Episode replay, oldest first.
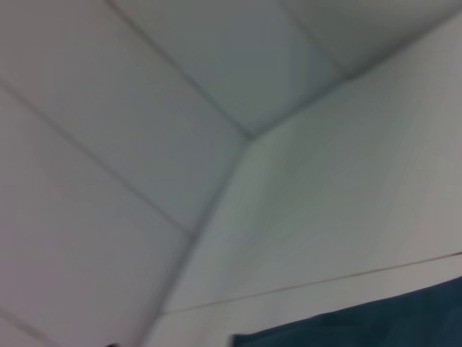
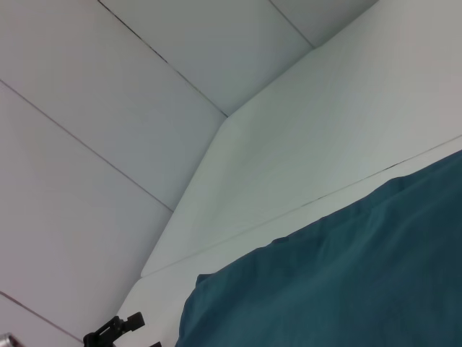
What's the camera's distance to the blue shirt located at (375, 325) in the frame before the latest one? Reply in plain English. Its depth is about 48 cm.
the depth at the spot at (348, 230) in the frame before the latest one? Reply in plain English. Depth: 64 cm.
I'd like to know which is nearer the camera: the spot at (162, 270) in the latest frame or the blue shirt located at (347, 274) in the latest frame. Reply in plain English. The blue shirt located at (347, 274) in the latest frame is the nearer one.
